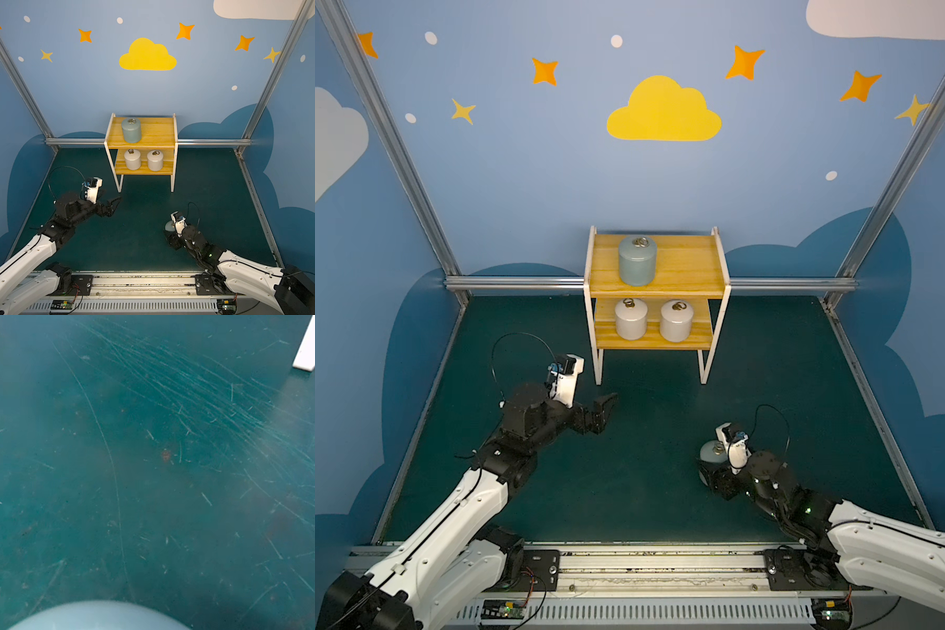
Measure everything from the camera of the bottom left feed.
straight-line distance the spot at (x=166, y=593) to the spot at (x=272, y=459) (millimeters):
100
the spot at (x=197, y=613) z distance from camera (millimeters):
165
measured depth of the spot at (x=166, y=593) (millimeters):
169
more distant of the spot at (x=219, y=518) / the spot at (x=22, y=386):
spot at (x=22, y=386)
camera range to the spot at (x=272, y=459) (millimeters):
222
